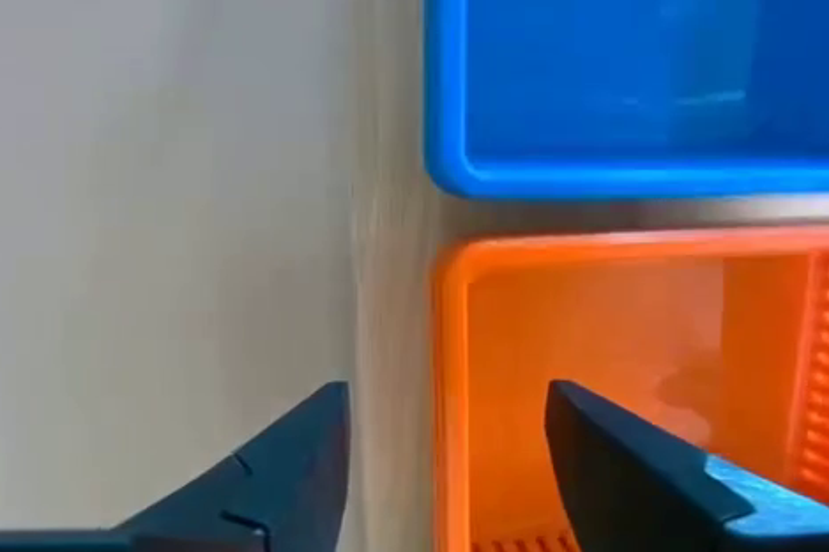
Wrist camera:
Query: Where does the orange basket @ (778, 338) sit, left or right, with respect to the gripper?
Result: right
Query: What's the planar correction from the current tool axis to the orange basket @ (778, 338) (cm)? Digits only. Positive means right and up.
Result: [14.8, -3.7]
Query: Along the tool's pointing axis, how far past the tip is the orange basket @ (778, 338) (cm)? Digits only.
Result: 13.1
